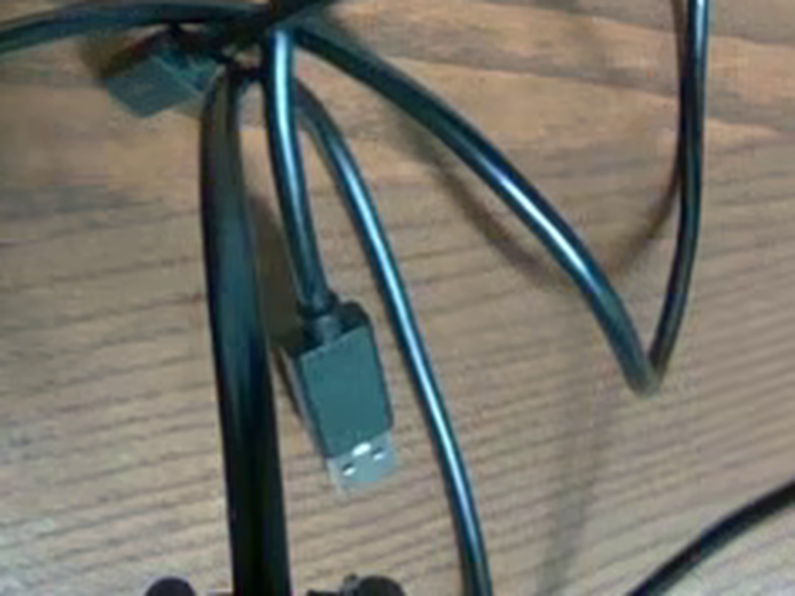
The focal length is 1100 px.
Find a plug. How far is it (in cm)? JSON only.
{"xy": [331, 358], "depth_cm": 19.4}
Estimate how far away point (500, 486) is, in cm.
22.4
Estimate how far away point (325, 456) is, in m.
0.199
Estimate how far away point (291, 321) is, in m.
0.199
